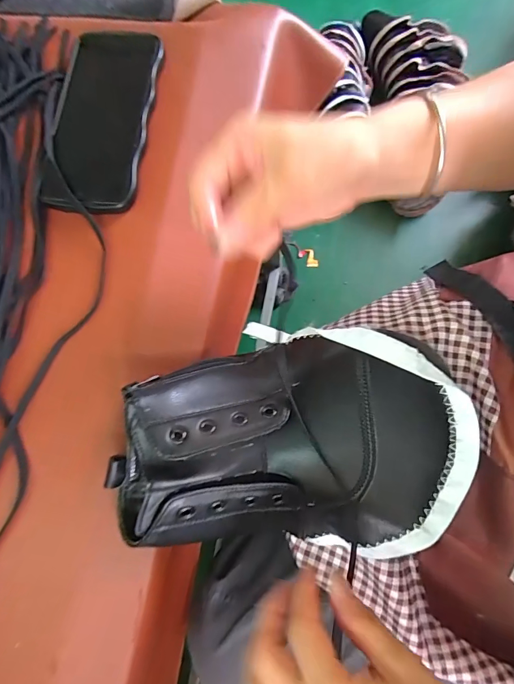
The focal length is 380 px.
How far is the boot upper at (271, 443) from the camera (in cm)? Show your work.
Opposite edges: (126, 429), (479, 450)
Actual span parallel to the image plane ≈ 24.5 cm
Span in pixels = √((479 - 126)² + (450 - 429)²) = 354 px
Depth = focal length · actual span / span in pixels = 380 · 24.5 / 354 = 26.3 cm
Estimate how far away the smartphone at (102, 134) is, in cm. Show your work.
Opposite edges: (128, 32), (91, 213)
Actual span parallel to the image plane ≈ 15.2 cm
Span in pixels = √((128 - 91)² + (213 - 32)²) = 185 px
Depth = focal length · actual span / span in pixels = 380 · 15.2 / 185 = 31.2 cm
